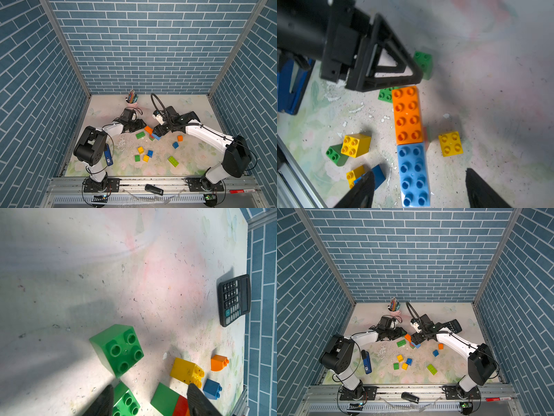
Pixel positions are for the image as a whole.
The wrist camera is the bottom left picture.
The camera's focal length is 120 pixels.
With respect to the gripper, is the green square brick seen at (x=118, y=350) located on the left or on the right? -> left
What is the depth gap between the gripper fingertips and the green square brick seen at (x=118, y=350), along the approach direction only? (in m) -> about 0.012 meters
